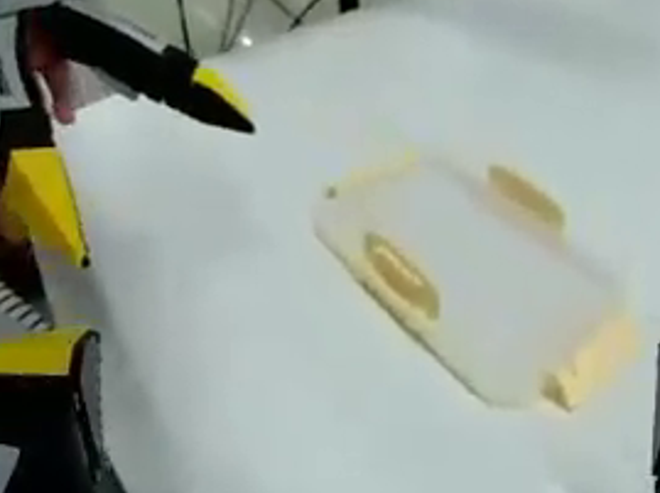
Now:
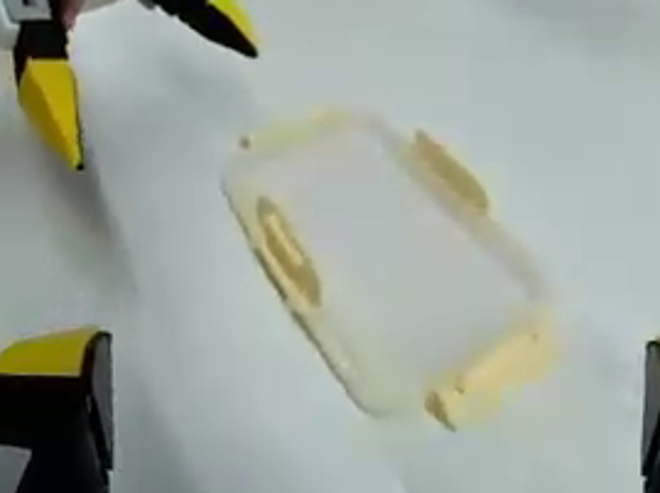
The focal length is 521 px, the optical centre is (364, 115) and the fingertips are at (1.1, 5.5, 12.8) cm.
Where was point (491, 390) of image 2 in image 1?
[600, 373]
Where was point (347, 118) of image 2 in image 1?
[418, 161]
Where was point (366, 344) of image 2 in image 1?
[481, 348]
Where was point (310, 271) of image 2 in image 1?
[430, 289]
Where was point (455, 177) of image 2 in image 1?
[531, 200]
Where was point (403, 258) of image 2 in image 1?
[497, 274]
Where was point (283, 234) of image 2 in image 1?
[399, 262]
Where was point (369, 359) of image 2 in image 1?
[485, 360]
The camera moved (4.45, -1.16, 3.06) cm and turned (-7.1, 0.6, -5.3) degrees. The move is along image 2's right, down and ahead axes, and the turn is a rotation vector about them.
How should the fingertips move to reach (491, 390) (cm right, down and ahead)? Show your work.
In image 1: (600, 373)
Lens distortion: too large to triangulate
Estimated depth ≈ 19.6 cm
Right of the camera ≈ 5.4 cm
Down from the camera ≈ 11.8 cm
Offset = (right, down, depth) − fingertips = (5.4, 11.8, 19.6) − (1.1, 5.5, 12.8) = (4.3, 6.3, 6.8) cm
Between the fingers? no
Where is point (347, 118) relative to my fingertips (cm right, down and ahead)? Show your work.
In image 1: (418, 161)
Lens distortion: small
Corrected for the turn = (418, 161) rotated by (7.1, -0.6, 5.3) degrees = (411, 101)
Parallax in x = 411 − 347 = 64 px
Pixels from centre = 411 − 364 = 47 px
Depth = (focal length × move right − pixels from centre × move ahead) ÷ parallax = (521 × 4.45 − 47 × 3.06) ÷ 64 = (2318.45 − 143.82) ÷ 64 = 2174.63 ÷ 64 = 34.0 cm
Right of the camera = (x − centre x) × depth ÷ focal length = (347 − 364) × 34.0 ÷ 521 = -1.1 cm
Down from the camera = (y − centre y) × depth ÷ focal length = (118 − 115) × 34.0 ÷ 521 = 0.2 cm
Offset = (right, down, depth) − fingertips = (-1.1, 0.2, 34.0) − (1.1, 5.5, 12.8) = (-2.2, -5.3, 21.2) cm
Between the fingers? no
